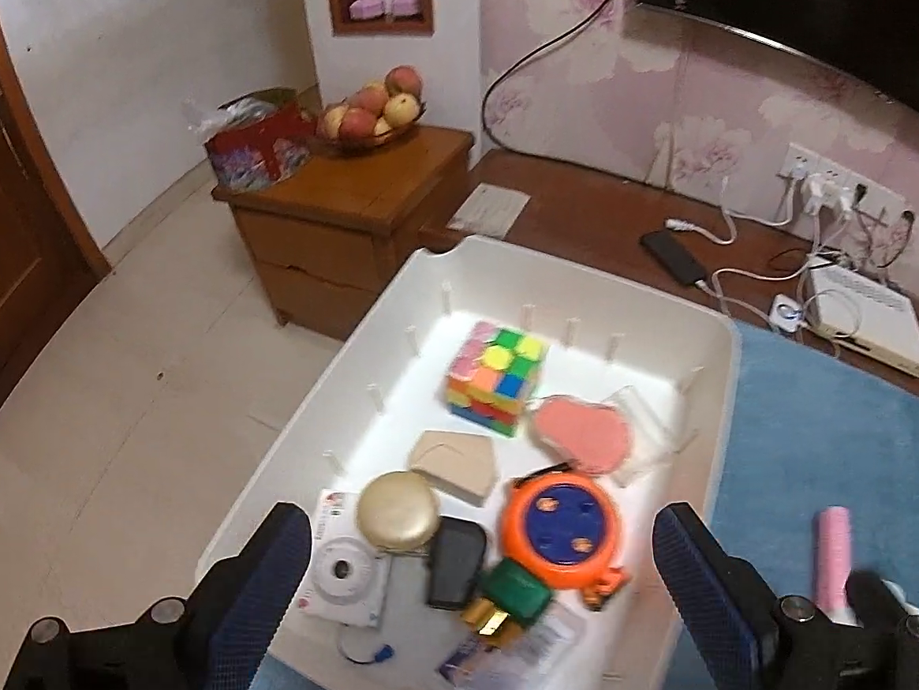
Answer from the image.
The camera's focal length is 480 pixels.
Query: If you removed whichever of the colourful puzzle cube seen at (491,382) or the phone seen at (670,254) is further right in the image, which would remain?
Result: the colourful puzzle cube
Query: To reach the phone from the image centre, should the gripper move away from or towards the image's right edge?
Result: towards
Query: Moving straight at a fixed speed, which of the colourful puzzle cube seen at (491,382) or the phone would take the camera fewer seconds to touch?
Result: the colourful puzzle cube
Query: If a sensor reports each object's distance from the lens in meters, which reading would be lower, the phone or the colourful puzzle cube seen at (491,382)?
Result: the colourful puzzle cube
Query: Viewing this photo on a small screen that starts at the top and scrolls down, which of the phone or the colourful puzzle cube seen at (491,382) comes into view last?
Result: the colourful puzzle cube
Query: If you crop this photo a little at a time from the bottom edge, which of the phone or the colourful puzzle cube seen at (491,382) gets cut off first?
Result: the colourful puzzle cube
